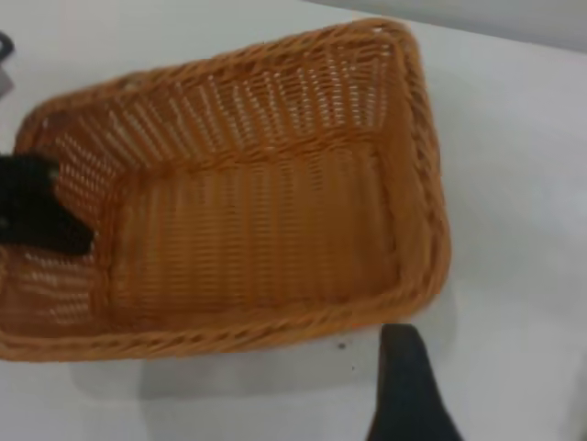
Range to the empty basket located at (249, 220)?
Maybe 17.8 inches.
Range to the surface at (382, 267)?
Maybe 16.0 inches.
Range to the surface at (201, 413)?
Maybe 15.9 inches.
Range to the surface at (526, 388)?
Maybe 14.3 inches.
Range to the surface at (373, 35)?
Maybe 15.6 inches.
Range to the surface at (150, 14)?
Maybe 23.5 inches.
